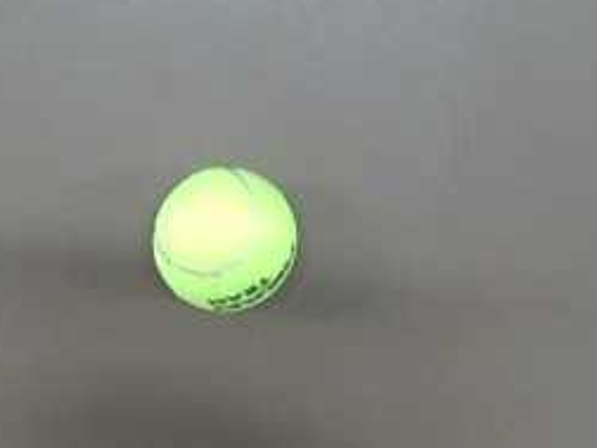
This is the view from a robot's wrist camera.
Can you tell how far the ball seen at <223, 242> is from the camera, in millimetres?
402
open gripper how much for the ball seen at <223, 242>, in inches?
2.6
